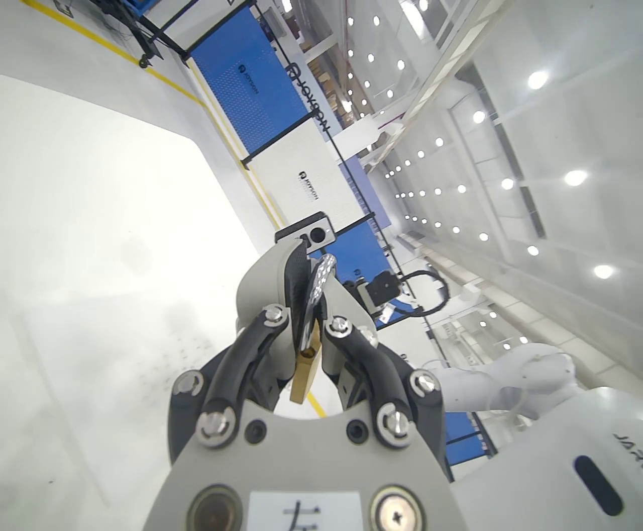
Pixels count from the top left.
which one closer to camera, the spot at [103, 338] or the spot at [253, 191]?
spot at [103, 338]
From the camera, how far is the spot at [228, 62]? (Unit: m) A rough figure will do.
2.8
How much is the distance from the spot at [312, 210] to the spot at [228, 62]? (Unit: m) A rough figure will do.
2.0
